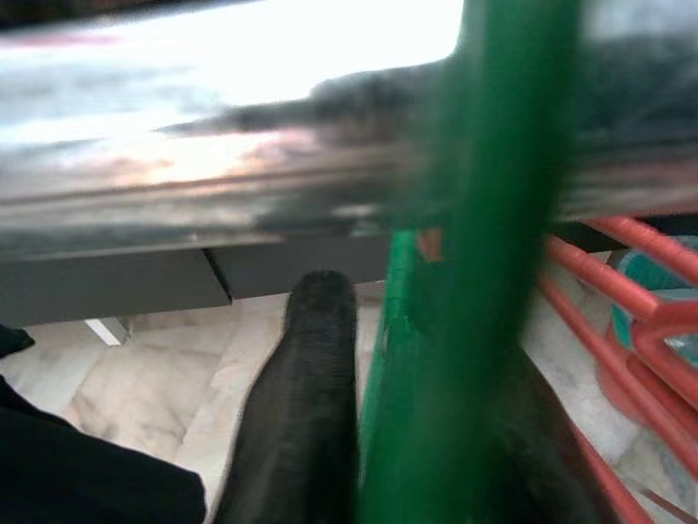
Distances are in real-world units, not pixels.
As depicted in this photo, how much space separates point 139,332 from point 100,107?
109.8 cm

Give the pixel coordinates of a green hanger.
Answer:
[481,328]

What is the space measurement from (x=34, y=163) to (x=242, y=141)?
0.122 ft

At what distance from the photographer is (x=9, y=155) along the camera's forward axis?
0.236ft

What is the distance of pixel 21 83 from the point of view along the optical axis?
6.8cm

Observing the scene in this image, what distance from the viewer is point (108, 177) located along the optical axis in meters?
0.074

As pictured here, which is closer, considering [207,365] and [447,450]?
[447,450]

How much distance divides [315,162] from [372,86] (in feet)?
0.045

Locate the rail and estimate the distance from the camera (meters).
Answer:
(219,141), 0.068 meters

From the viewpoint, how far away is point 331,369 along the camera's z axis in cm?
6.9

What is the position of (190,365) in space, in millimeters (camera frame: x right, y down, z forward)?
(-360, 223, 968)

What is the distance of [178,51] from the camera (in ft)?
0.209

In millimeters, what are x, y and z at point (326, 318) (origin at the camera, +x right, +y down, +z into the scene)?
(-5, 10, 80)

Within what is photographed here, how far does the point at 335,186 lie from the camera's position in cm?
6.2

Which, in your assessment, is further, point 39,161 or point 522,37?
point 39,161

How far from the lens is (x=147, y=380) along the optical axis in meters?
0.955

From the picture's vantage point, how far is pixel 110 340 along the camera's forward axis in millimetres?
1030

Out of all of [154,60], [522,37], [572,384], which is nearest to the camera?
[522,37]
